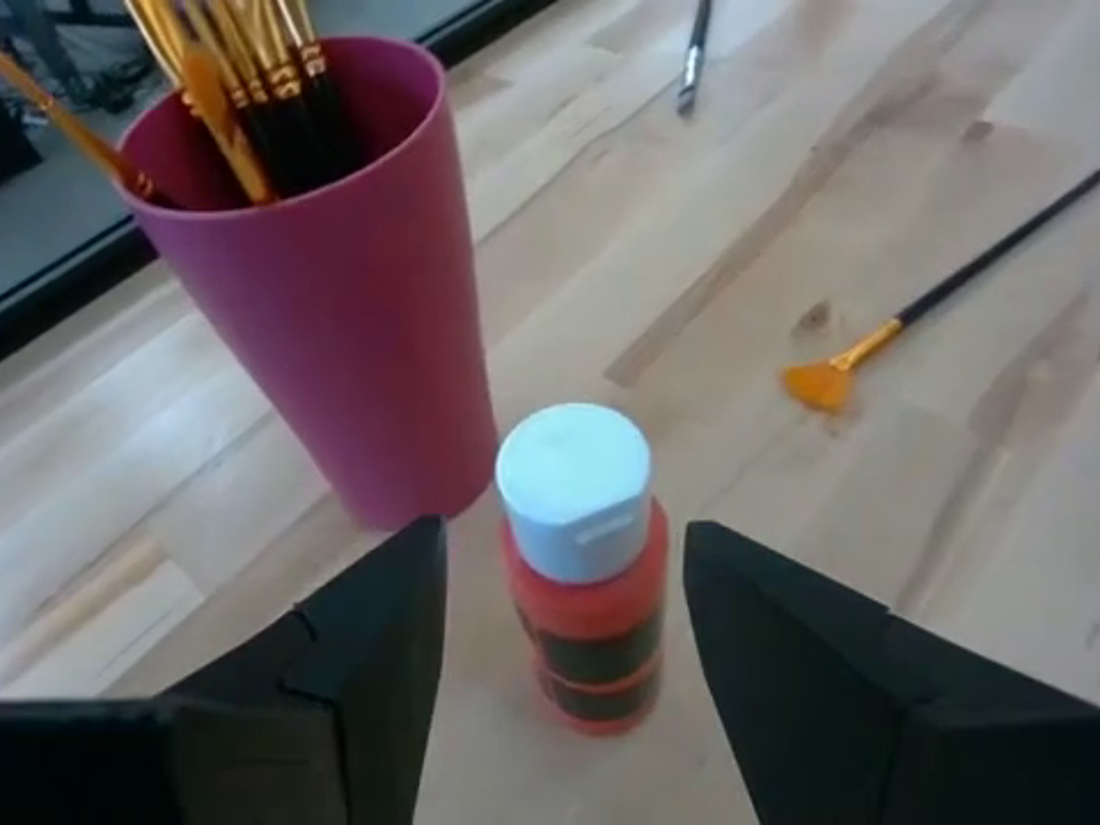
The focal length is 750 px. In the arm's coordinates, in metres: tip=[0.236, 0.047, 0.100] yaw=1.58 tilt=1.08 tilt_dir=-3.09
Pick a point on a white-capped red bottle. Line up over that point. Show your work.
White-capped red bottle: pixel (578, 562)
Spot straight below the gripper: (570, 772)
Offset right in the image ≈ 0.002 m
Offset up in the image ≈ 0.009 m
Image right, in the arm's axes = (cos(yaw), sin(yaw)) = (cos(1.58), sin(1.58)) = (-0.009, 1.000)
Image up, in the arm's axes = (-sin(yaw), cos(yaw)) = (-1.000, -0.009)
Move = offset right · image right + offset up · image up = 0.002 · (-0.009, 1.000) + 0.009 · (-1.000, -0.009) = (-0.009, 0.002) m
Target = tip + move = (0.236, 0.047) + (-0.009, 0.002) = (0.227, 0.049) m
Distance to move = √((-0.009)² + 0.002²) = 0.009 m
Lined up before moving (within 0.02 m)? 0.009 < 0.02, so yes
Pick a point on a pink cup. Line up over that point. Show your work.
Pink cup: pixel (321, 273)
Spot straight below the gripper: (570, 772)
Offset right in the image ≈ -0.047 m
Offset up in the image ≈ 0.066 m
Image right, in the arm's axes = (cos(yaw), sin(yaw)) = (cos(1.58), sin(1.58)) = (-0.009, 1.000)
Image up, in the arm's axes = (-sin(yaw), cos(yaw)) = (-1.000, -0.009)
Move = offset right · image right + offset up · image up = -0.047 · (-0.009, 1.000) + 0.066 · (-1.000, -0.009) = (-0.066, -0.048) m
Target = tip + move = (0.236, 0.047) + (-0.066, -0.048) = (0.170, -0.001) m
Distance to move = √((-0.066)² + (-0.048)²) = 0.082 m
Lined up before moving (within 0.02 m)? 0.082 ≥ 0.02, so no
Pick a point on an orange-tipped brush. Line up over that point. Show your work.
Orange-tipped brush: pixel (940, 289)
Spot straight below the gripper: (570, 772)
Offset right in the image ≈ 0.145 m
Offset up in the image ≈ 0.158 m
Image right, in the arm's axes = (cos(yaw), sin(yaw)) = (cos(1.58), sin(1.58)) = (-0.009, 1.000)
Image up, in the arm's axes = (-sin(yaw), cos(yaw)) = (-1.000, -0.009)
Move = offset right · image right + offset up · image up = 0.145 · (-0.009, 1.000) + 0.158 · (-1.000, -0.009) = (-0.159, 0.144) m
Target = tip + move = (0.236, 0.047) + (-0.159, 0.144) = (0.077, 0.191) m
Distance to move = √((-0.159)² + 0.144²) = 0.215 m
Lined up before moving (within 0.02 m)? 0.215 ≥ 0.02, so no
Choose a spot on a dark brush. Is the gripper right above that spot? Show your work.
Dark brush: pixel (697, 46)
Spot straight below the gripper: (570, 772)
Offset right in the image ≈ 0.093 m
Offset up in the image ≈ 0.370 m
Image right, in the arm's axes = (cos(yaw), sin(yaw)) = (cos(1.58), sin(1.58)) = (-0.009, 1.000)
Image up, in the arm's axes = (-sin(yaw), cos(yaw)) = (-1.000, -0.009)
Move = offset right · image right + offset up · image up = 0.093 · (-0.009, 1.000) + 0.370 · (-1.000, -0.009) = (-0.371, 0.090) m
Target = tip + move = (0.236, 0.047) + (-0.371, 0.090) = (-0.135, 0.137) m
Distance to move = √((-0.371)² + 0.090²) = 0.382 m
Lined up (within 0.02 m)? 0.382 ≥ 0.02, so no
